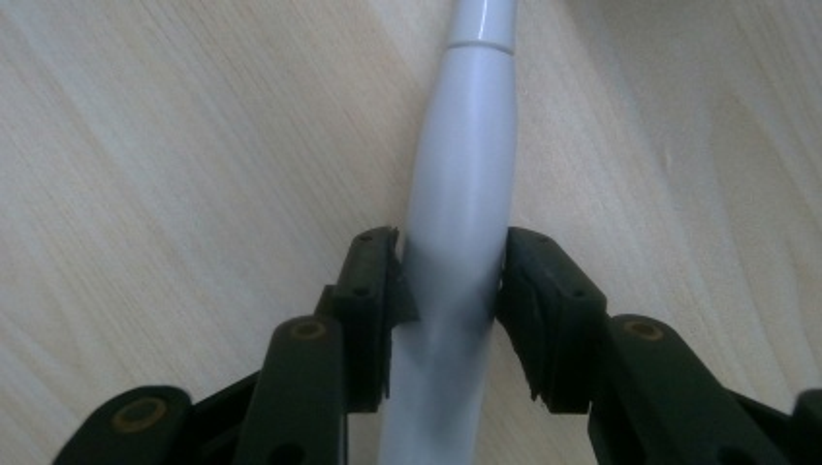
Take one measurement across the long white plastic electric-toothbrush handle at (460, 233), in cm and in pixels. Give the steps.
Physical size ≈ 2.1 cm
Edge pixels: (406, 226), (503, 240)
Size in the image = √((503 - 406)² + (240 - 226)²) = 98 px
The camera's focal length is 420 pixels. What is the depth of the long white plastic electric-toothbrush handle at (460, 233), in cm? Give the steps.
Distance from the camera = focal length × physical size / size in the image = 420 × 2.1 / 98 = 9.0 cm
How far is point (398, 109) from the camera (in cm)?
11.3
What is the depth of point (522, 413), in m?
0.128
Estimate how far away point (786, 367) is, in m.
0.124
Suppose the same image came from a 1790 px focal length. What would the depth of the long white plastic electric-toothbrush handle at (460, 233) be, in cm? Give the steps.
Distance from the camera = focal length × physical size / size in the image = 1790 × 2.1 / 98 = 38.4 cm
